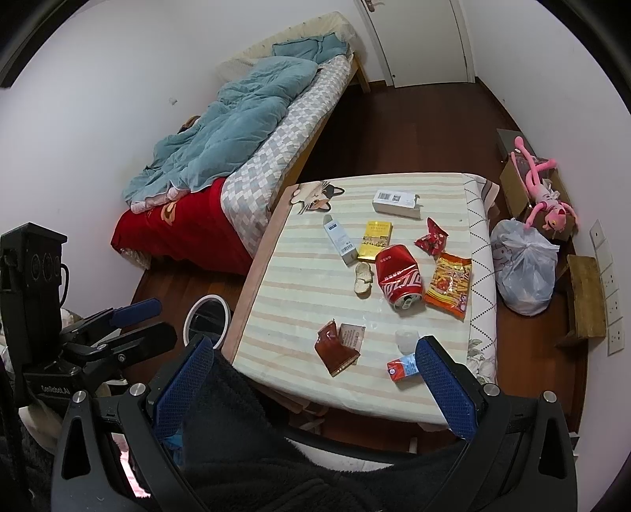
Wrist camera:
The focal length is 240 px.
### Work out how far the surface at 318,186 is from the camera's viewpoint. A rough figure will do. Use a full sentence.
The z-distance from the camera to the surface at 318,186 is 27 in.

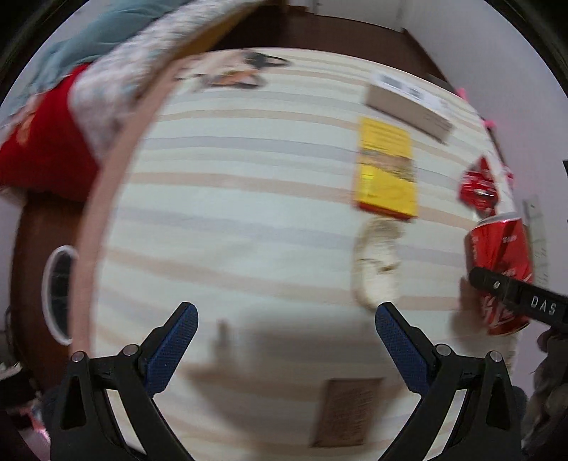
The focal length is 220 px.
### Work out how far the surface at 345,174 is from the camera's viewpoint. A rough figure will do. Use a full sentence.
The z-distance from the camera to the surface at 345,174 is 7 in.

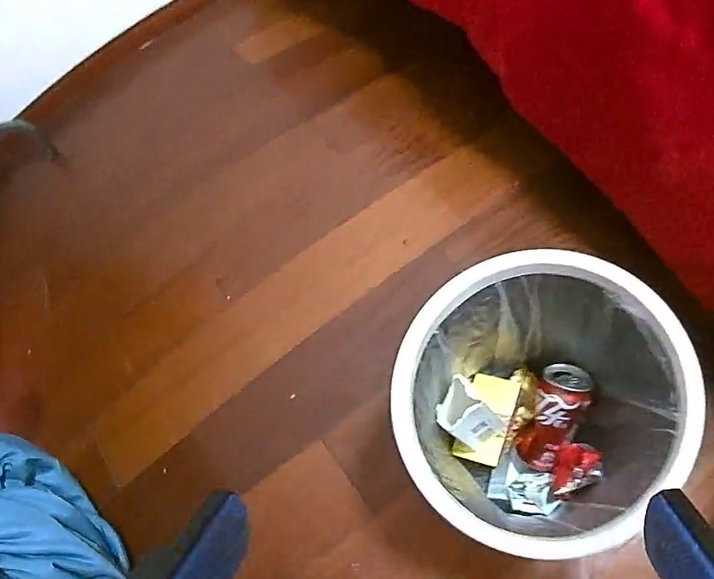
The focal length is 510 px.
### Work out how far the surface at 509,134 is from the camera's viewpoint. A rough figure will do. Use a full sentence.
The z-distance from the camera to the surface at 509,134 is 31 in.

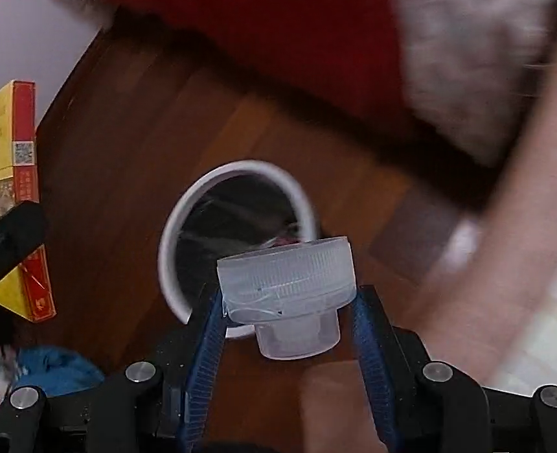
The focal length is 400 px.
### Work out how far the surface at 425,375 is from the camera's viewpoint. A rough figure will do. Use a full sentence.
The z-distance from the camera to the surface at 425,375 is 3 in.

